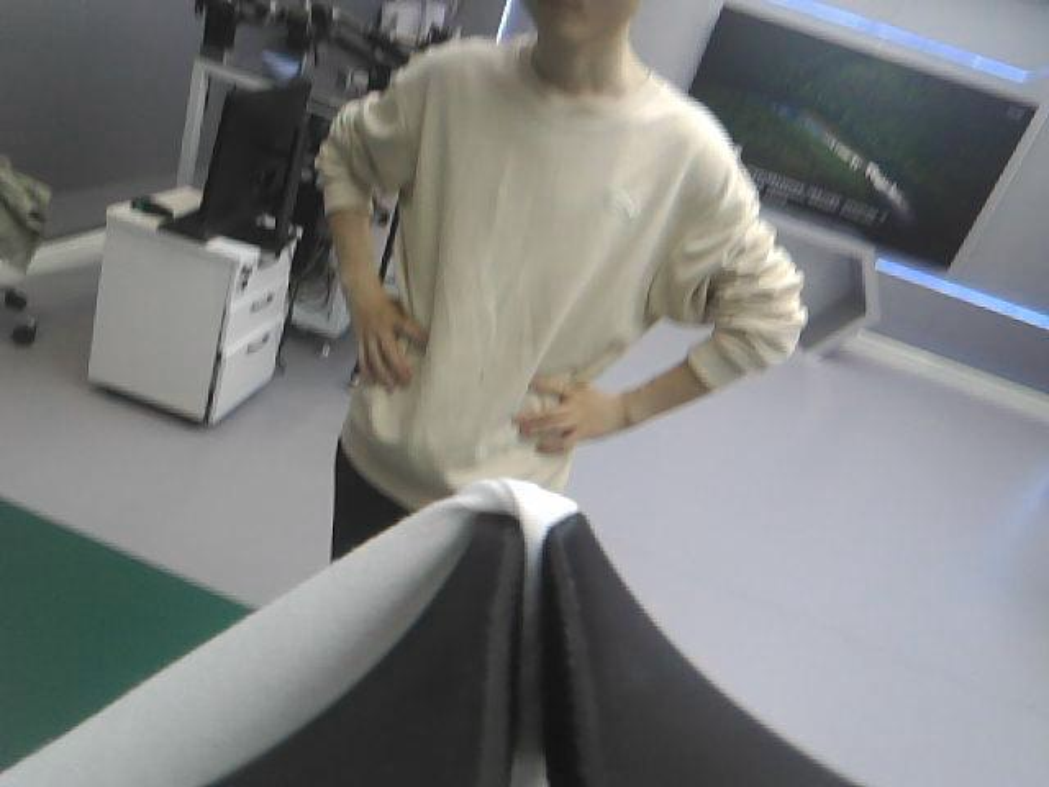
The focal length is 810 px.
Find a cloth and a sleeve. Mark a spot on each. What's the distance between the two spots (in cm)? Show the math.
Cloth: pixel (569, 222), depth ≈ 96.1 cm
Sleeve: pixel (726, 277), depth ≈ 99.7 cm
Gap in the image plane ≈ 20.5 cm
Depth gap = 99.7 - 96.1 = 3.6 cm
Straight-line distance = √(gap in the image plane² + depth gap²) = √(20.5² + 3.6²) = 20.8 cm
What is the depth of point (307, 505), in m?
2.314
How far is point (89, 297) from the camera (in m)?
3.010
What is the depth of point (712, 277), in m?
1.006
